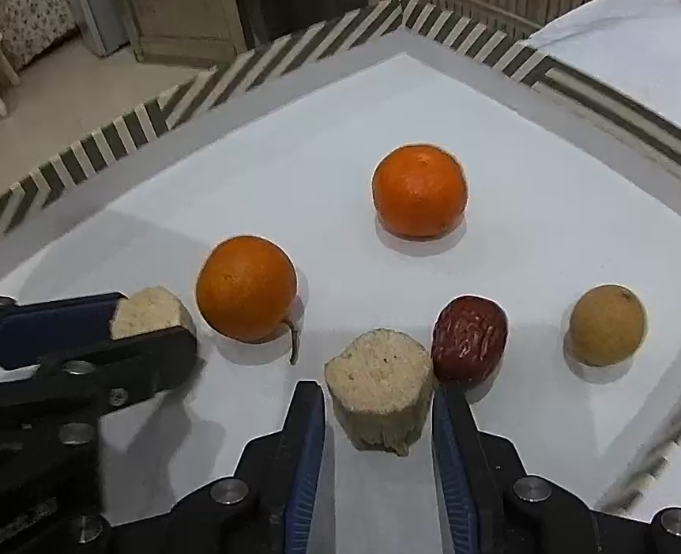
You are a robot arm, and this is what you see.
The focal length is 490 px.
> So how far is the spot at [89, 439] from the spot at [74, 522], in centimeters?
1.6cm.
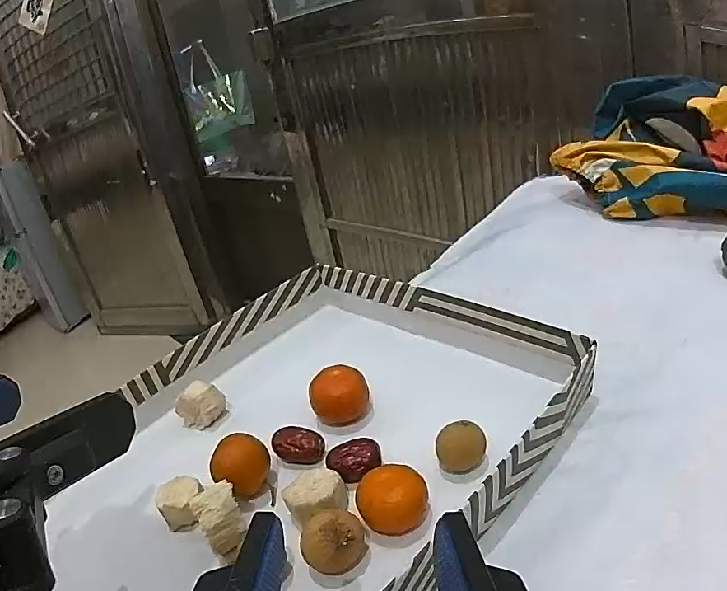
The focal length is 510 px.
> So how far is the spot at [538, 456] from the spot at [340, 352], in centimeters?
16.5cm.
